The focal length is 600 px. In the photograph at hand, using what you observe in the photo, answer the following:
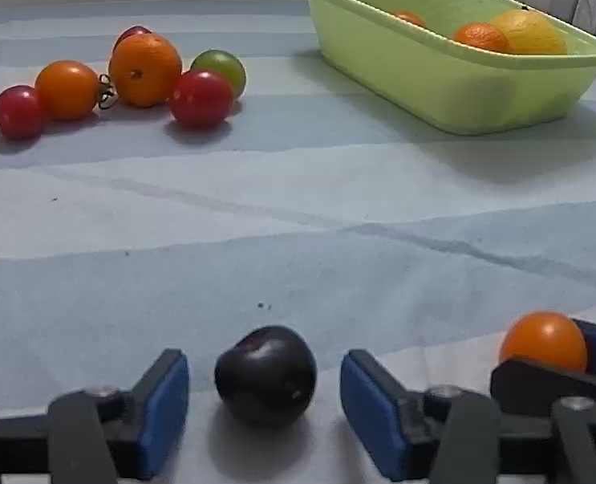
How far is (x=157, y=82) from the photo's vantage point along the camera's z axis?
0.28 meters

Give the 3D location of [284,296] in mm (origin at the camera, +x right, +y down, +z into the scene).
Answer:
(-4, 18, 197)

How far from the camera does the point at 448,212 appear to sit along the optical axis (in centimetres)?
25.2

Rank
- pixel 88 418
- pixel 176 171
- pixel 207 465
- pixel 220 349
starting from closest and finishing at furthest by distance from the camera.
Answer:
1. pixel 88 418
2. pixel 207 465
3. pixel 220 349
4. pixel 176 171

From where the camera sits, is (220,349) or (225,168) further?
(225,168)

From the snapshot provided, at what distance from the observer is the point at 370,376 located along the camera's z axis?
13.1 cm

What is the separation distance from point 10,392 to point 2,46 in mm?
285

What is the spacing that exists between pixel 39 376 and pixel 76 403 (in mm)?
67

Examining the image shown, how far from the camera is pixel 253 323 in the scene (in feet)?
0.61

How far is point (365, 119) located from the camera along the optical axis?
0.31 meters

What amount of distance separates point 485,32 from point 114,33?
0.25m

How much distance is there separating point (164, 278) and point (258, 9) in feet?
1.16

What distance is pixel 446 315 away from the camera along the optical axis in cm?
20.3

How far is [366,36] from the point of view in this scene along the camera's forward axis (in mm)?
319

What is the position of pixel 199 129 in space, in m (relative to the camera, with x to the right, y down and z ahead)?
(-0.046, -0.052, 0.273)

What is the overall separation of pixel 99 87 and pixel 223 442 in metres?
0.18

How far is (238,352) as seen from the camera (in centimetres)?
14.9

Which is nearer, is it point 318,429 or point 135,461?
point 135,461

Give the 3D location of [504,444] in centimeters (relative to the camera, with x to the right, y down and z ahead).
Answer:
(3.5, 3.4, 9.4)

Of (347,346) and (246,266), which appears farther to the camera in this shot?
(246,266)

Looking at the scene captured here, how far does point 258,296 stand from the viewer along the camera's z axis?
19.6 cm

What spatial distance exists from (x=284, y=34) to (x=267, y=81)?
102 mm

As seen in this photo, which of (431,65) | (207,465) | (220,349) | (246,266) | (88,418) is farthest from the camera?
(431,65)
